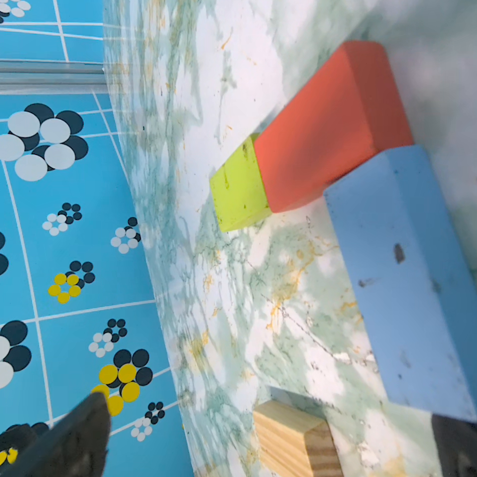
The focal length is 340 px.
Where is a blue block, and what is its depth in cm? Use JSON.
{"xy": [426, 322], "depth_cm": 8.2}
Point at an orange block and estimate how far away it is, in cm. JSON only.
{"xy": [342, 120], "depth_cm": 9.4}
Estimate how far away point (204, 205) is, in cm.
25.1
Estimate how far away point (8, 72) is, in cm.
60.7
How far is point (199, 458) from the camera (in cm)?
45.0
